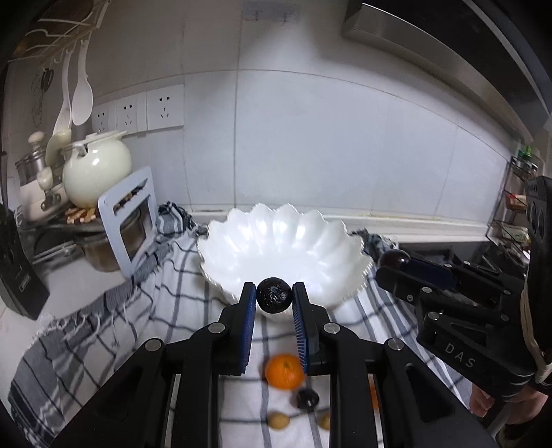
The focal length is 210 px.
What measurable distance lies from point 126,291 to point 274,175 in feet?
1.228

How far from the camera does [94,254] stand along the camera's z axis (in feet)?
1.019

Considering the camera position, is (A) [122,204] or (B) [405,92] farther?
(B) [405,92]

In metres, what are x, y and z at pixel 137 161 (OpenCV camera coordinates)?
(-0.317, -0.168, 0.399)

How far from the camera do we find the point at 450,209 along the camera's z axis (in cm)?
52.8

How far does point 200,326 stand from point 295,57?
20.04 inches

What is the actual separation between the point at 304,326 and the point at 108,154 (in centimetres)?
40.3

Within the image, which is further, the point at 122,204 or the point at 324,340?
the point at 122,204

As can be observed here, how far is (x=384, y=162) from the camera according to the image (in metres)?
0.445

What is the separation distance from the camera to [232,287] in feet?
1.048

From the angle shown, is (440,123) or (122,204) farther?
(440,123)

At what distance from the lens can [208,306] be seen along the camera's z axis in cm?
30.9

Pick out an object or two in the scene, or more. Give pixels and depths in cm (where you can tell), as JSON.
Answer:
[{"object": "wrinkled dark fruit", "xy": [274, 295], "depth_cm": 12.0}, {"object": "cloth", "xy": [145, 310], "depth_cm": 27.5}, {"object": "orange", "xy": [285, 371], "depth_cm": 19.9}, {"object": "tan fruit", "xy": [325, 421]}]

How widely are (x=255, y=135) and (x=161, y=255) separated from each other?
0.305 metres

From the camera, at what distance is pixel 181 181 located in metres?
0.441

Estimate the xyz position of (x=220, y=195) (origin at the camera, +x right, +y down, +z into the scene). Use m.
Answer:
(-0.120, -0.089, 0.469)

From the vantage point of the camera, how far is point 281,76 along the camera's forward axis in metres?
0.335

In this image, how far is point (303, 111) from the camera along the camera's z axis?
0.379m
